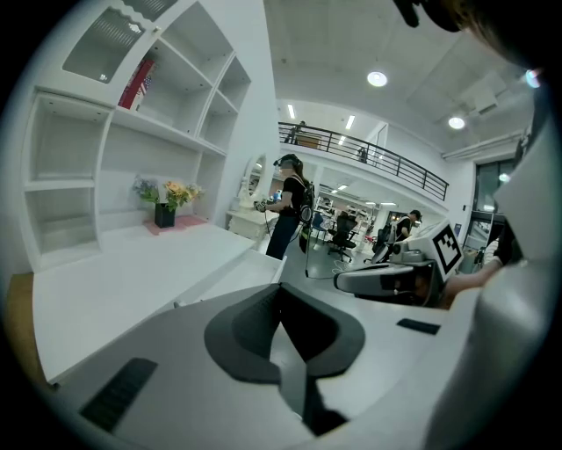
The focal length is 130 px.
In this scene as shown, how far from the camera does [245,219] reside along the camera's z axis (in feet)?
4.769

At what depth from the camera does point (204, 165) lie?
0.882 meters

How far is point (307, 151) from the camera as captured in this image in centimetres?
396.2

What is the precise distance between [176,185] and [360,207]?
5311 mm

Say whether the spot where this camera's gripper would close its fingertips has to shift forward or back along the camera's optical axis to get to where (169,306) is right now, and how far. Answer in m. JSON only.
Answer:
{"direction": "forward", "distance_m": 0.160}

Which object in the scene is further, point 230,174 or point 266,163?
point 266,163

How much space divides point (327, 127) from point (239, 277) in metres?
5.818

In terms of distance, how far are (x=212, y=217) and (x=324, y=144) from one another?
14.839 feet

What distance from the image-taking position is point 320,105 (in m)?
4.040

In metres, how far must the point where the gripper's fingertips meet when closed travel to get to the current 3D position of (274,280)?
0.499

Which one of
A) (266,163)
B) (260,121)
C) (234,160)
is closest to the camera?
(234,160)

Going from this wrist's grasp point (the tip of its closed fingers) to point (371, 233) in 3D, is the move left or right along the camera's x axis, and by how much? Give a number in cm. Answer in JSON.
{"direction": "right", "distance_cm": 345.5}

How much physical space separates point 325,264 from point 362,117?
557.9 cm

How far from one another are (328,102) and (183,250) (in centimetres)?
573.5

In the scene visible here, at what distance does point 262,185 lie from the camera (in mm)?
2168

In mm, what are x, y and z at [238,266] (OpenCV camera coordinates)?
(-244, 265, 746)

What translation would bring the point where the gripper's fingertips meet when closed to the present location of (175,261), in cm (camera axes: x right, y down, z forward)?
(-41.5, 10.0, 31.7)

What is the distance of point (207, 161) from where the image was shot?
0.870 meters

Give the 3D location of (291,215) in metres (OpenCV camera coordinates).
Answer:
(0.132, -0.069, 1.388)

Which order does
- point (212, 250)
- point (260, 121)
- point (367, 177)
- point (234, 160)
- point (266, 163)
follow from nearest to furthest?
point (212, 250) → point (234, 160) → point (260, 121) → point (266, 163) → point (367, 177)

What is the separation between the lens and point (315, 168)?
4.299 meters

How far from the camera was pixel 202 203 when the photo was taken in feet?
3.055

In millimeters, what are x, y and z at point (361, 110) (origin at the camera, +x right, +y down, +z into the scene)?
(2858, -3915, 3349)

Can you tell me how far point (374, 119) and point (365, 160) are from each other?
1844 millimetres

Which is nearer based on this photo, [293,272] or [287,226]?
[287,226]

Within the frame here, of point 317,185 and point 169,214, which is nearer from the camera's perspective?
point 169,214

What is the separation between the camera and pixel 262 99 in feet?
4.165
